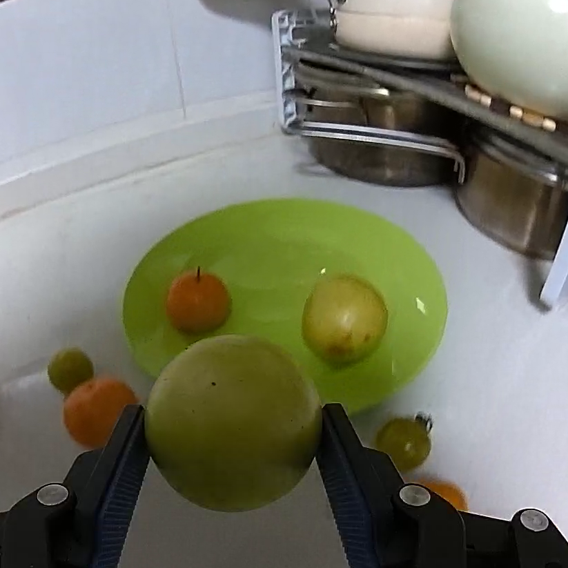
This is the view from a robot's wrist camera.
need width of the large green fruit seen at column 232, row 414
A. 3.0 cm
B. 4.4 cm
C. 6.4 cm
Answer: B.
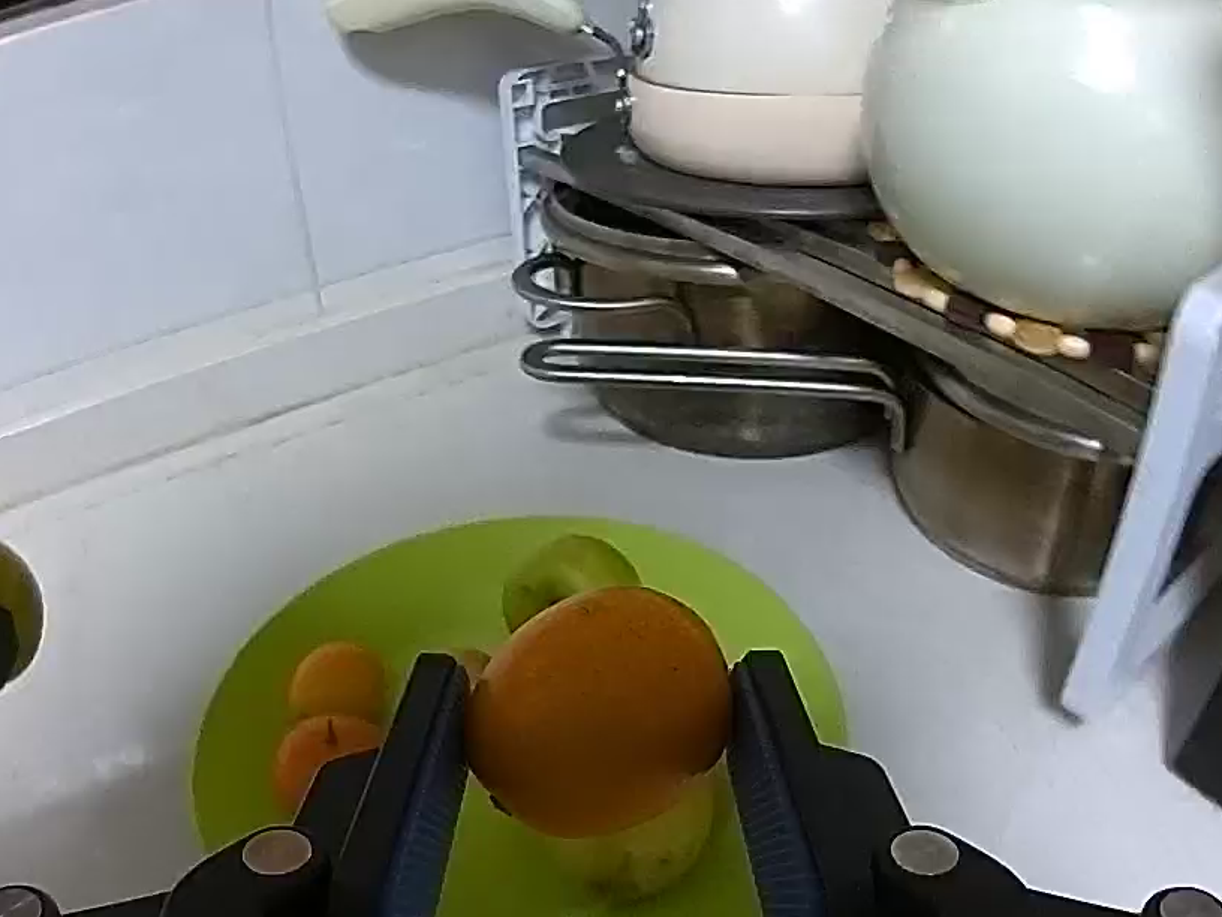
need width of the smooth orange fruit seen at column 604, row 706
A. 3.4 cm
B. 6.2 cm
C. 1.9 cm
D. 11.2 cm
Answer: A.
